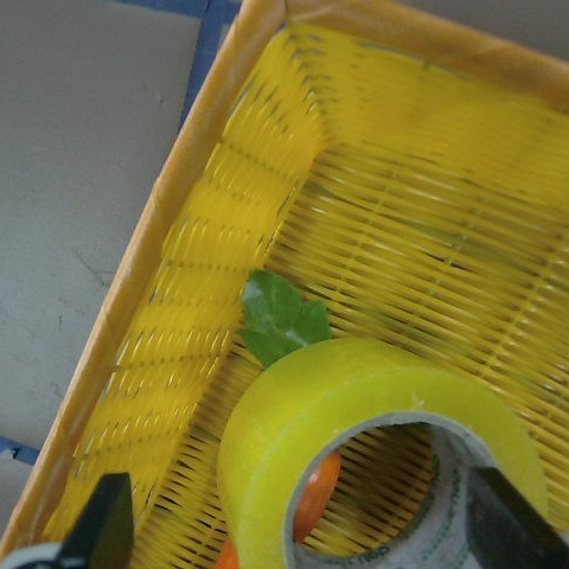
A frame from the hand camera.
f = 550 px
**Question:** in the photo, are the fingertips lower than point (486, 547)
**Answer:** no

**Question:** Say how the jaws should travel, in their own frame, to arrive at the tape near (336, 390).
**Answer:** right 0.5 inches; up 1.0 inches; forward 0.5 inches

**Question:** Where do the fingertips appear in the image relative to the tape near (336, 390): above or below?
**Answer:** below

